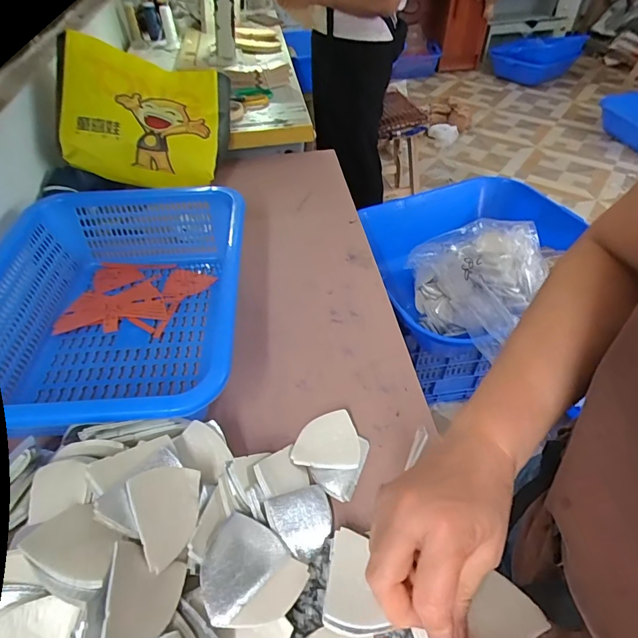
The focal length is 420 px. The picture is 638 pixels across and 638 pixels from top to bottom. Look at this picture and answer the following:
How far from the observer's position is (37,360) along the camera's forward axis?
588 mm

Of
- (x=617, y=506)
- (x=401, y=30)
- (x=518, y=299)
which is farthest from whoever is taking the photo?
(x=401, y=30)

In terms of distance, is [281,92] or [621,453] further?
[281,92]

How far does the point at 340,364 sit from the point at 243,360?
138mm

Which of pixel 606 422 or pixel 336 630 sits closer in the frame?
pixel 606 422

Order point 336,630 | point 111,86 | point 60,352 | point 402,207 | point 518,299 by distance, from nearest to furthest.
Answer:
point 336,630
point 60,352
point 111,86
point 518,299
point 402,207

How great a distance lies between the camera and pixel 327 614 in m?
0.367

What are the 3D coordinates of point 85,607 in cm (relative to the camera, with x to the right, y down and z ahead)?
(-17.4, 21.5, 31.0)

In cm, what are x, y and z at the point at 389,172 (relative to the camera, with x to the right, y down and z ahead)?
(33.6, -70.2, 199.0)

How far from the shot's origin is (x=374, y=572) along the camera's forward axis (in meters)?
0.236

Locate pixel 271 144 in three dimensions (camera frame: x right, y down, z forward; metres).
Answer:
(-0.110, -0.407, 0.968)

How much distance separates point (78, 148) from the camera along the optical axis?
0.754m

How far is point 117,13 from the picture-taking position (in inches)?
50.96

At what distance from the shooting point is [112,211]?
691 millimetres

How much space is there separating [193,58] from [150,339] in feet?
3.303

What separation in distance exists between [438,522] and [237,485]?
24.6 centimetres

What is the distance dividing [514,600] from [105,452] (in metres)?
0.362

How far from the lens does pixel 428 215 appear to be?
1215mm

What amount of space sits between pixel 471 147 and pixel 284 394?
2.432 meters

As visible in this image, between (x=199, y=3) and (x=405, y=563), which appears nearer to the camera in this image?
(x=405, y=563)

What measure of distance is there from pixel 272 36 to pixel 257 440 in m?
1.356

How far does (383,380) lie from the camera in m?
0.580

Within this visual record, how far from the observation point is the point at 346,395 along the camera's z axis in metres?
0.568
